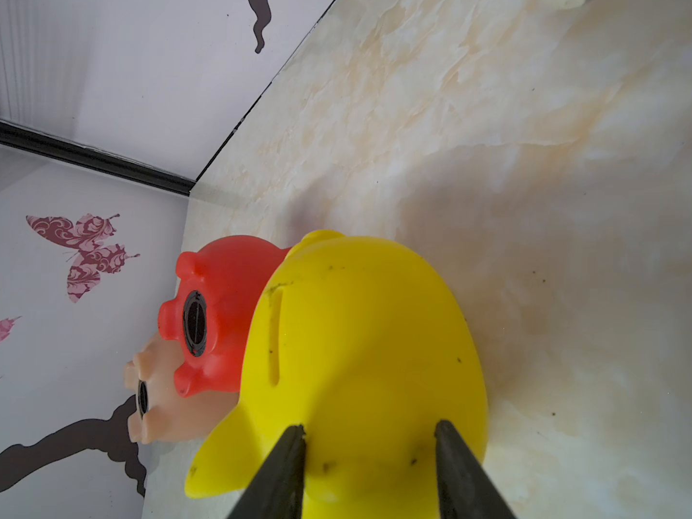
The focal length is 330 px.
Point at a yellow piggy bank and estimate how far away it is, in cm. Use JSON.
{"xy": [360, 364], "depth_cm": 10.2}
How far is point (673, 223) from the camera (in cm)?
12.1
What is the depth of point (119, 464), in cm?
65.1
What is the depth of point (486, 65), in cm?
19.8
